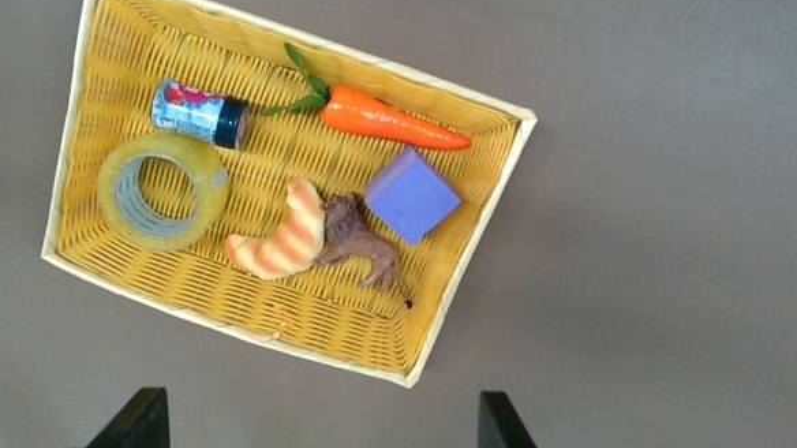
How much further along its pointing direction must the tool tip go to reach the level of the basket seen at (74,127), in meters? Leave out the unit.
0.320

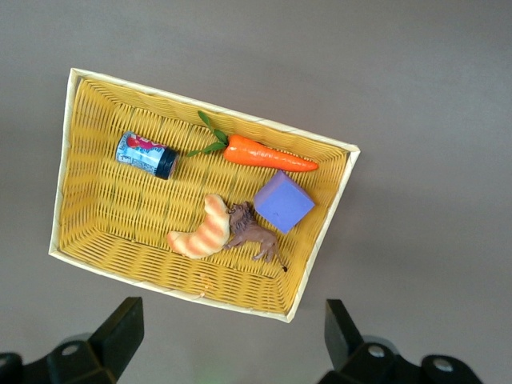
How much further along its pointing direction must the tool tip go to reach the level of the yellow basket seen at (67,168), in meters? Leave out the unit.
0.277

